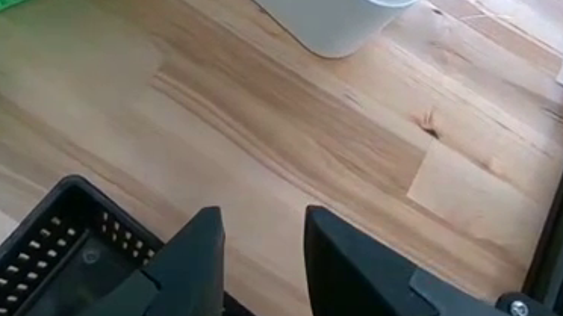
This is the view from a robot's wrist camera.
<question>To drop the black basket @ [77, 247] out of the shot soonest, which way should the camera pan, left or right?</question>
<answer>Right</answer>
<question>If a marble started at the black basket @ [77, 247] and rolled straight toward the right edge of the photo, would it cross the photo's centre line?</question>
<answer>Yes</answer>
